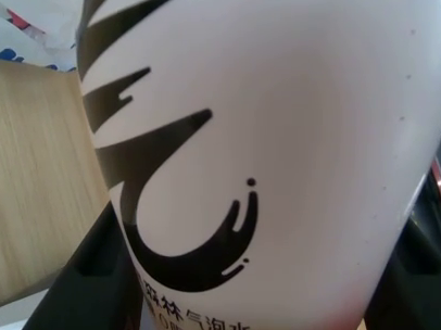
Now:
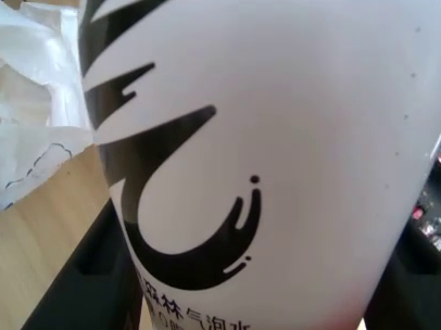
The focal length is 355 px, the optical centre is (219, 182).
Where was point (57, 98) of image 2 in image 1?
out of view
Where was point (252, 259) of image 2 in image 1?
moved
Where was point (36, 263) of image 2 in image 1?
[80, 149]
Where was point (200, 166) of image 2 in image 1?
moved
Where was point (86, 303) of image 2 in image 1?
on the gripper
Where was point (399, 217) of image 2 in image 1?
on the gripper
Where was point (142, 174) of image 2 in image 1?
on the gripper
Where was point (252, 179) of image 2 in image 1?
moved
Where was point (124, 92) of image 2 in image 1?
on the gripper
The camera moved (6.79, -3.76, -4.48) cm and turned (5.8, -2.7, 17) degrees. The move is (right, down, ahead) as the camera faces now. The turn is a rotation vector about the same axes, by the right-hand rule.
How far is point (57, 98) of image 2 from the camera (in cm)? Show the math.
Same point in image 1: out of view, so can't triangulate
Estimated depth ≈ 38.5 cm
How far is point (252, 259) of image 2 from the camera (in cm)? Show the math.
Same point in image 1: it moved, so can't triangulate
Estimated depth ≈ 6.5 cm
